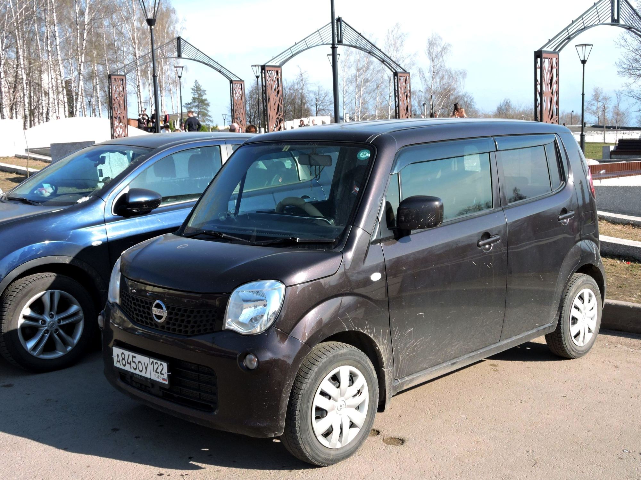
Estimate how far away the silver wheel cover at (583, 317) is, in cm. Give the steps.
Edges: (586, 288), (580, 346)
Real size ≈ 41.0 cm
Size in the image = √((586 − 580)² + (346 − 288)²) = 58 px
Focal length ≈ 740 px
Distance from the camera = focal length × real size / size in the image = 740 × 41.0 / 58 = 523.1 cm
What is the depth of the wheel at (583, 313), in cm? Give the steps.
Edges: (586, 288), (581, 346)
Real size ≈ 41.1 cm
Size in the image = √((586 − 581)² + (346 − 288)²) = 58 px
Distance from the camera = focal length × real size / size in the image = 740 × 41.1 / 58 = 524.4 cm
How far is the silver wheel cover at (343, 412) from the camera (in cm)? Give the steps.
Edges: (349, 365), (328, 448)
Real size ≈ 41.3 cm
Size in the image = √((349 − 328)² + (448 − 365)²) = 86 px
Distance from the camera = focal length × real size / size in the image = 740 × 41.3 / 86 = 355.4 cm
